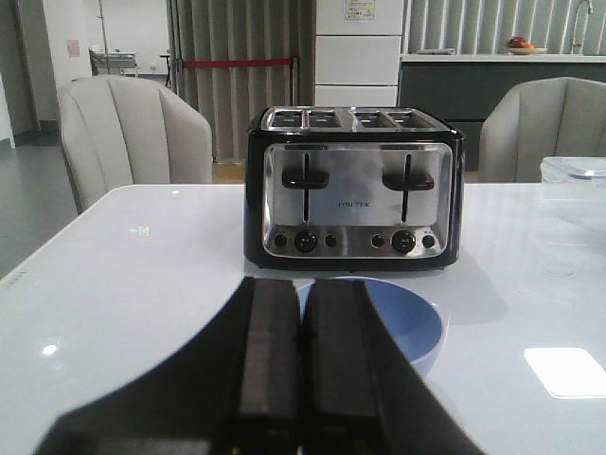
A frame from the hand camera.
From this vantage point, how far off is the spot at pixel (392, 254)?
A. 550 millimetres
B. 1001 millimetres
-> A
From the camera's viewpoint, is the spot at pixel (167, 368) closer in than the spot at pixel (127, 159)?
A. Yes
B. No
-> A
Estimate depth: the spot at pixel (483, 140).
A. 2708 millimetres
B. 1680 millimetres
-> B
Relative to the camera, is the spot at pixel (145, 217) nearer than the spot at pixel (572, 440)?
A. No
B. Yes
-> A
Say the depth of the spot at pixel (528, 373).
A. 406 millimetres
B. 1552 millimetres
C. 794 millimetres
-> A
